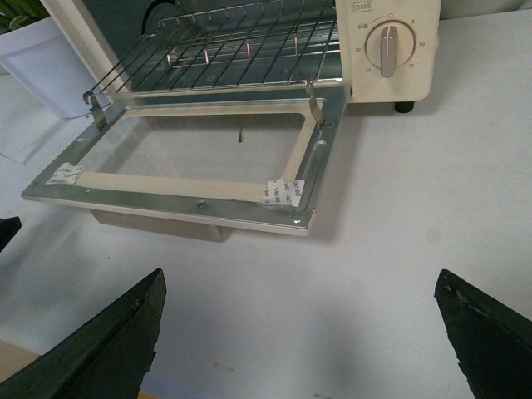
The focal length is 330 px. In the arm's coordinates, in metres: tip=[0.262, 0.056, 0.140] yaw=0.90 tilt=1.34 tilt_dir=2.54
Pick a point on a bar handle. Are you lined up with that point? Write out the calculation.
Bar handle: at (159, 227)
Going straight down, the gripper lands at: (336, 396)
Error right in the image ≈ -0.134 m
Error up in the image ≈ 0.137 m
Image right, in the arm's axes = (cos(yaw), sin(yaw)) = (cos(0.90), sin(0.90)) = (0.622, 0.783)
Image up, in the arm's axes = (-sin(yaw), cos(yaw)) = (-0.783, 0.622)
Move = error right × image right + error up × image up = -0.134 × (0.622, 0.783) + 0.137 × (-0.783, 0.622) = (-0.191, -0.020) m
New position = tip + move = (0.262, 0.056) + (-0.191, -0.020) = (0.071, 0.036) m
Distance to move = √((-0.191)² + (-0.020)²) = 0.192 m
Lined up (within 0.02 m)? 0.192 ≥ 0.02, so no
